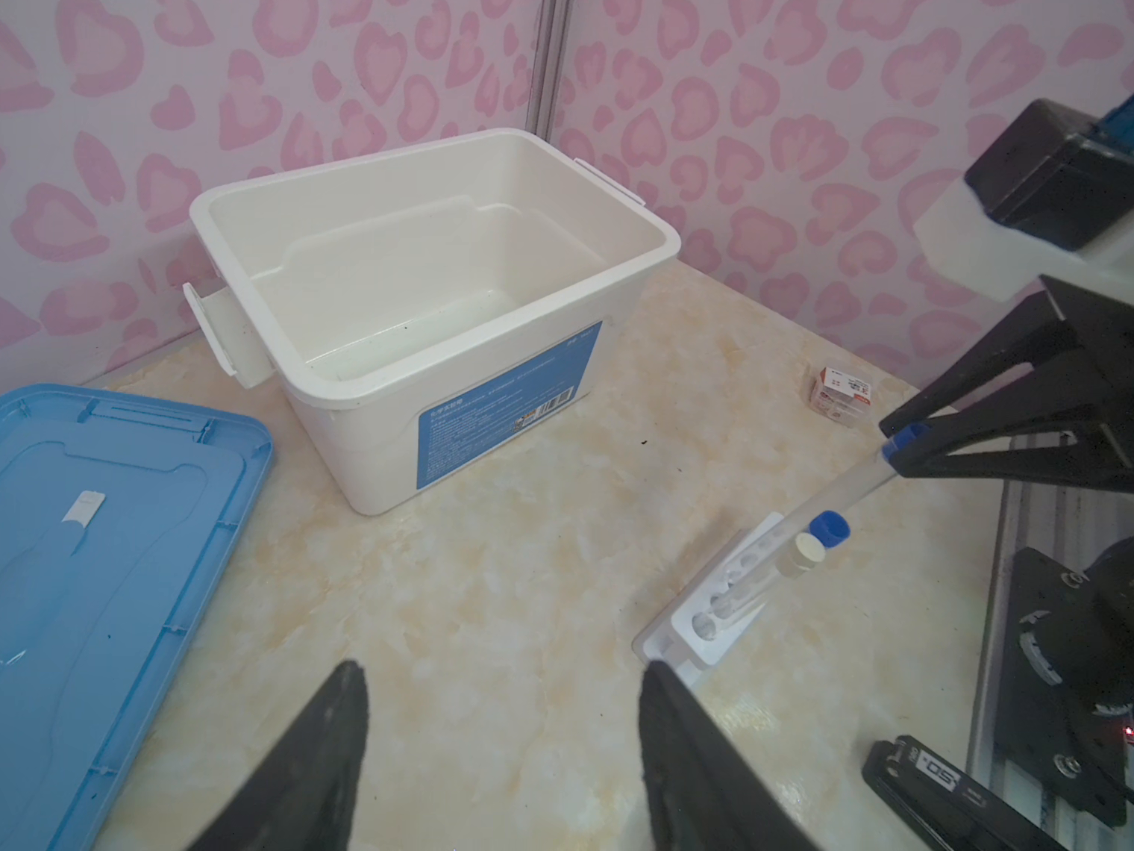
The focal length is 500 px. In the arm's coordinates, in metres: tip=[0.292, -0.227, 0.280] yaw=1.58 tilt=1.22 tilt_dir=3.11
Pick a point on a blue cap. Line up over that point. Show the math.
Blue cap: at (827, 525)
Where the gripper would land: (444, 839)
Error right in the image ≈ 0.187 m
Error up in the image ≈ 0.105 m
Image right, in the arm's axes = (cos(yaw), sin(yaw)) = (cos(1.58), sin(1.58)) = (-0.009, 1.000)
Image up, in the arm's axes = (-sin(yaw), cos(yaw)) = (-1.000, -0.009)
Move = error right × image right + error up × image up = 0.187 × (-0.009, 1.000) + 0.105 × (-1.000, -0.009) = (-0.107, 0.186) m
Target = tip + move = (0.292, -0.227) + (-0.107, 0.186) = (0.185, -0.041) m
Length of the move = √((-0.107)² + 0.186²) = 0.215 m
Lined up before moving (within 0.02 m)? 0.215 ≥ 0.02, so no
